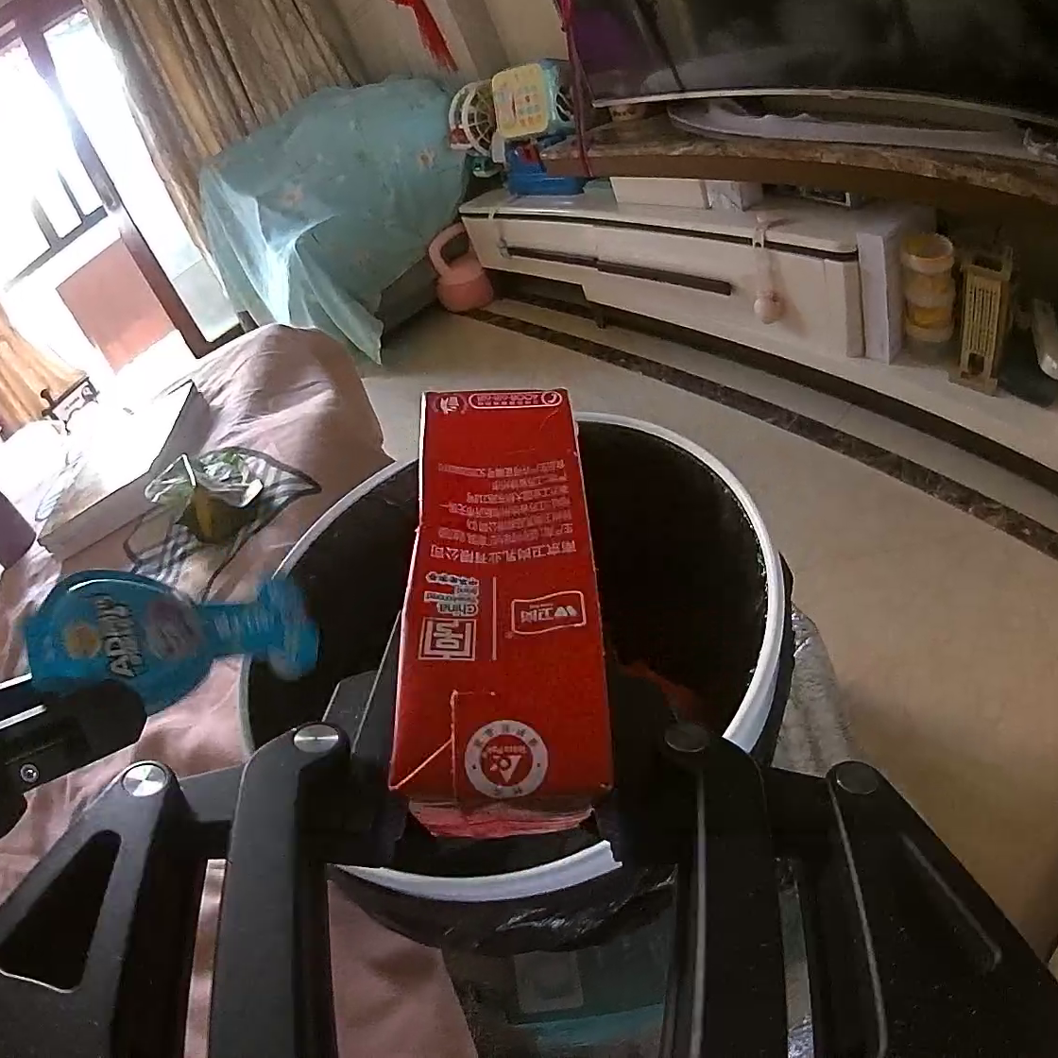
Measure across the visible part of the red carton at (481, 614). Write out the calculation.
Real size ~ 3.2 cm
Edges: (402, 614), (601, 614)
Size in pixels = 601 - 402 = 199 px
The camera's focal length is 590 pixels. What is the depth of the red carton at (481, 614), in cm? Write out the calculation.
Distance from the camera = focal length * real size / size in pixels = 590 * 3.2 / 199 = 9.5 cm
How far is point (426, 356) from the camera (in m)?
1.578
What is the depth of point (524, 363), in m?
1.367
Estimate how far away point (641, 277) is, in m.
1.090
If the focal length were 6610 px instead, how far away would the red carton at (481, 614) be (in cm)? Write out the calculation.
Distance from the camera = focal length * real size / size in pixels = 6610 * 3.2 / 199 = 106.3 cm
